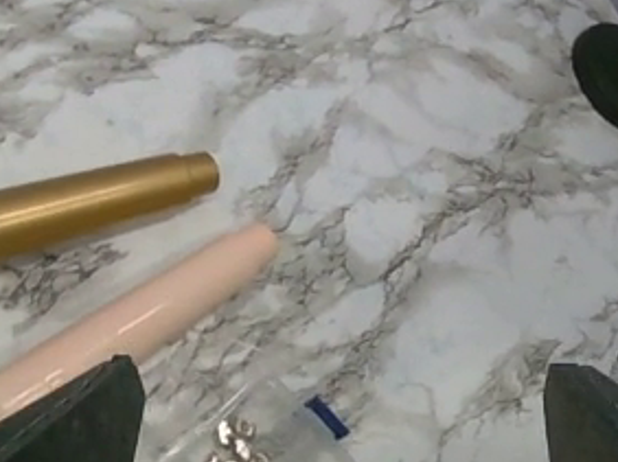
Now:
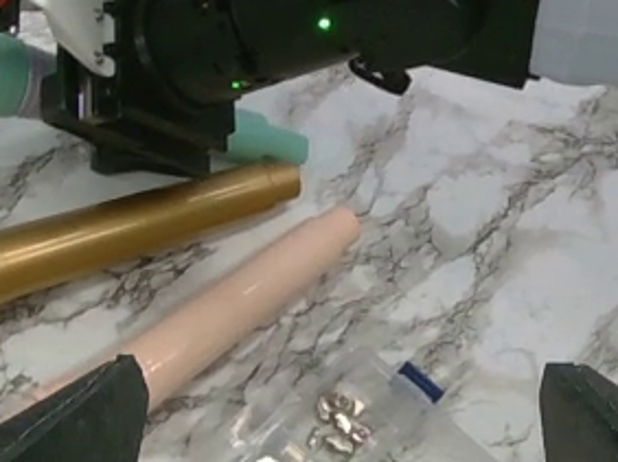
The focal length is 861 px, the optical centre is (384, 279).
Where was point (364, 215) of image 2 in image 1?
[282, 232]
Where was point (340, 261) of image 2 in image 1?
[254, 279]
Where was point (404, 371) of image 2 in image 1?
[308, 399]
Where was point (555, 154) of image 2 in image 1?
[471, 187]
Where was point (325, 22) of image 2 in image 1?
moved
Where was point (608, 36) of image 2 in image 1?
moved
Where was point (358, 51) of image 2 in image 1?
moved
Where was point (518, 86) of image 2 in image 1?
moved
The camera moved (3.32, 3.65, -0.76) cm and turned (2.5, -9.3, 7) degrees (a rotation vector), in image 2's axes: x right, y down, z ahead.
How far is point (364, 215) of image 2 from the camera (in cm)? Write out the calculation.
In image 1: (282, 232)
Lens distortion: small
Without the rotation = (282, 232) rotated by (-2.5, 9.3, -7) degrees = (419, 274)
Disparity in y = 274 - 215 = 59 px
Pixels from centre = 274 - 279 = -5 px
Depth = (focal length × move down - pixels from centre × move ahead) / disparity = (861 × 3.65 - (-5) × (-0.76)) / 59 = (3142.65 - 3.8) / 59 = 3138.85 / 59 = 53.2 cm
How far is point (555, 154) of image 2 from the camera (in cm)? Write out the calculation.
In image 1: (471, 187)
Lens distortion: small
Without the rotation = (471, 187) rotated by (-2.5, 9.3, -7) degrees = (605, 204)
Disparity in x = 605 - 555 = 50 px
Pixels from centre = 605 - 384 = 221 px
Depth = (focal length × move right - pixels from centre × move ahead) / disparity = (861 × 3.32 - 221 × (-0.76)) / 50 = (2858.52 - (-167.96)) / 50 = 3026.48 / 50 = 60.5 cm
